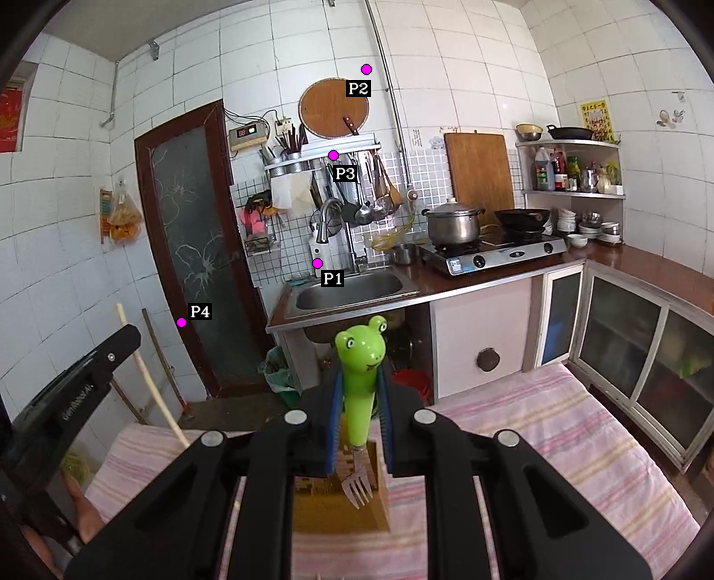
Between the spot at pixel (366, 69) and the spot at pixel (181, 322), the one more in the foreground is the spot at pixel (366, 69).
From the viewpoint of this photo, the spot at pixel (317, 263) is 1.42 m away.
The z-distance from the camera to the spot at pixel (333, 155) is 1.27 m.
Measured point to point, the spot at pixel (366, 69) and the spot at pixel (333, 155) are 0.59 m apart.
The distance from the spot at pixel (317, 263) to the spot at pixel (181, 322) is 1.01 m.
